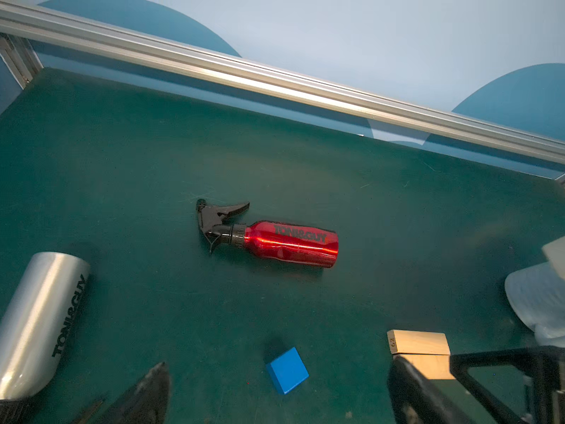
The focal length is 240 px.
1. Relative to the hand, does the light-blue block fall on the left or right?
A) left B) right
B)
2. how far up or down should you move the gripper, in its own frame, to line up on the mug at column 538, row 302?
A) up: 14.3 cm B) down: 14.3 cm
B)
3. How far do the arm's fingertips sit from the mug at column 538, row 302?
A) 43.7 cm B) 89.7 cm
A)
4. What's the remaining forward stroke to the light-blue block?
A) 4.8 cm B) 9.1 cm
B)
